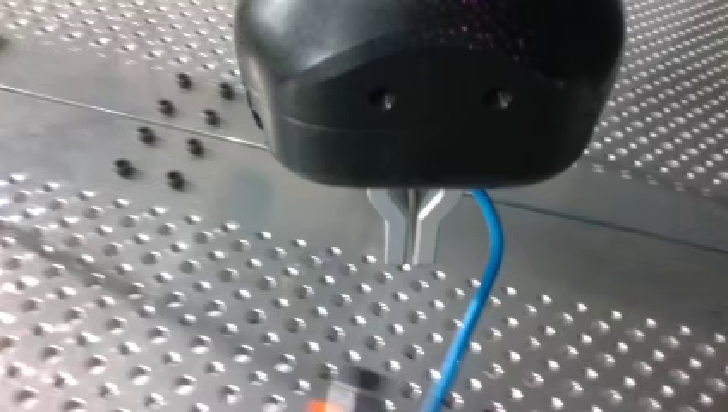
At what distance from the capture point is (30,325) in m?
0.24

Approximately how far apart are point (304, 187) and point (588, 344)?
0.596ft

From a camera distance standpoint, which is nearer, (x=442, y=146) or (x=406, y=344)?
(x=442, y=146)

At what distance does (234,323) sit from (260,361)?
24 mm

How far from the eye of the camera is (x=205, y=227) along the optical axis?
289mm

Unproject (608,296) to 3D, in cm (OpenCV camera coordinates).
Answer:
(13.7, 4.5, 29.9)

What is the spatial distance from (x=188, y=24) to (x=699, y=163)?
408 millimetres

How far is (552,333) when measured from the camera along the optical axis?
0.28 metres

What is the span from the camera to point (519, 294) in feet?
0.95

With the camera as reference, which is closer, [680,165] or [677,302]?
[677,302]

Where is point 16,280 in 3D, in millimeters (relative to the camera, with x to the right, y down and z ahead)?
(-170, 30, 252)

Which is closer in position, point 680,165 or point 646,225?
point 646,225

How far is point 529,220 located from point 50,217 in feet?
0.90

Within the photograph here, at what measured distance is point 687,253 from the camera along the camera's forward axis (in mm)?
331

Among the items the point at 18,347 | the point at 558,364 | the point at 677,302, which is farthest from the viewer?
the point at 677,302

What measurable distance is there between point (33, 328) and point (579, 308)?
0.907 ft

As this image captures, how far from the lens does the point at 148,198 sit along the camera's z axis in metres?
0.30

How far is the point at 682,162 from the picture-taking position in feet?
1.29

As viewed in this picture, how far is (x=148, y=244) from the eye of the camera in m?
0.28

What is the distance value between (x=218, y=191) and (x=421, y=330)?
14.2 cm

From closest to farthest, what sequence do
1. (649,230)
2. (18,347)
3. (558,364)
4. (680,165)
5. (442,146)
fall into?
(442,146), (18,347), (558,364), (649,230), (680,165)

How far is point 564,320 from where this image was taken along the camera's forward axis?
11.22 inches

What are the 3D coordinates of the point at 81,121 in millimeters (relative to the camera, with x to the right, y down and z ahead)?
(-179, -60, 328)
